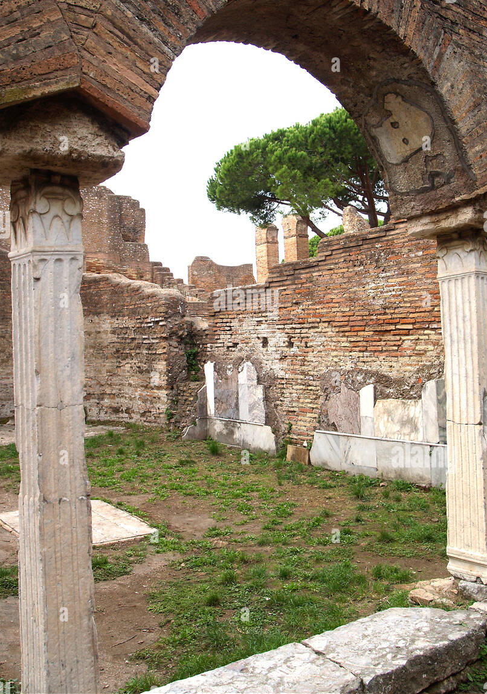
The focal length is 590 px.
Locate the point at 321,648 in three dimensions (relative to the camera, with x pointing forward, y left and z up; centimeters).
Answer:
(323, -42, -164)

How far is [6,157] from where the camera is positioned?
7.97 feet

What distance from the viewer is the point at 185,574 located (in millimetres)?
5203

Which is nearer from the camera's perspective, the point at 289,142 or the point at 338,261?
the point at 338,261

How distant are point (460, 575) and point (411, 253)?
5.11 m

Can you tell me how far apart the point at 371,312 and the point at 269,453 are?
10.3 ft

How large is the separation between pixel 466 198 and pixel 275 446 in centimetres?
670

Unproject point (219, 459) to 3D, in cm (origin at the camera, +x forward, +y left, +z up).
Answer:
(1021, 41, -194)

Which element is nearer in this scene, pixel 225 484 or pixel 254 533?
pixel 254 533

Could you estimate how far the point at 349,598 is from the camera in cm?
450

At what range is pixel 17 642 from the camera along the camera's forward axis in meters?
4.03

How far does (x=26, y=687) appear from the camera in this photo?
8.65 feet

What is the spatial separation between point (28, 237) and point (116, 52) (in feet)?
2.98

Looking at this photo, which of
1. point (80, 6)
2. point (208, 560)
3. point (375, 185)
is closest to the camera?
point (80, 6)

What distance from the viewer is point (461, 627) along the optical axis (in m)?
3.59

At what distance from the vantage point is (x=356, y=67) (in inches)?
160

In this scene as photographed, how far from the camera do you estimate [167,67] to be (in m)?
2.73

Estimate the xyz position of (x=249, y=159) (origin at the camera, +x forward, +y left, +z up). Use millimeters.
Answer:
(23046, -251, 7465)

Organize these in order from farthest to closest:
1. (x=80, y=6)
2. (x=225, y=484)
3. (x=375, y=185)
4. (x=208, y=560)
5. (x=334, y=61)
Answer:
1. (x=375, y=185)
2. (x=225, y=484)
3. (x=208, y=560)
4. (x=334, y=61)
5. (x=80, y=6)

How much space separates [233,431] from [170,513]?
13.8ft

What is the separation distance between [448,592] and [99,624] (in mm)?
2474

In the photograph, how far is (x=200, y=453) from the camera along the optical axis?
10685 millimetres
